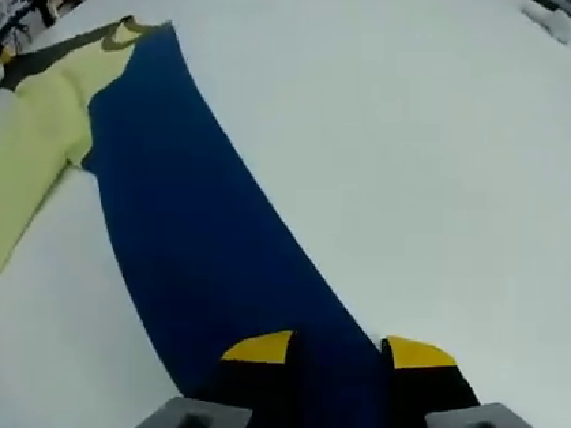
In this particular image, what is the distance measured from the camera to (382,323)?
0.406ft

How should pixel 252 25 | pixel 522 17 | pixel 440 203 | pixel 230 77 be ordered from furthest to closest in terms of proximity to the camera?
pixel 522 17 → pixel 252 25 → pixel 230 77 → pixel 440 203

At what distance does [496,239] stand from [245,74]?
21.7 centimetres

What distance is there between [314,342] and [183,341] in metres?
0.06

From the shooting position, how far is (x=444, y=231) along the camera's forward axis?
14.1 cm

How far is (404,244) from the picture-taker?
14.0cm

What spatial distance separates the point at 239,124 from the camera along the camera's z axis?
0.614 ft

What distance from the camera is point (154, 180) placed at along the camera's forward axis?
0.524 feet

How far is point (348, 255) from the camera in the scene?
0.14 m

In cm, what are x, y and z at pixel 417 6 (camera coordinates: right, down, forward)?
(16.1, -27.5, 27.7)

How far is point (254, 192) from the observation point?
154mm

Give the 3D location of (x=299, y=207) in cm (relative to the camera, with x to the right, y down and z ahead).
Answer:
(0.7, -0.3, 15.5)

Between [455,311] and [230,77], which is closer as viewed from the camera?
[455,311]

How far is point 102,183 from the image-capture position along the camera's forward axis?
0.17 m

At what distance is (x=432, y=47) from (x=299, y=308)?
0.27m

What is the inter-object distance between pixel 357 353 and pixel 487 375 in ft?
0.24

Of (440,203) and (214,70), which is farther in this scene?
(214,70)
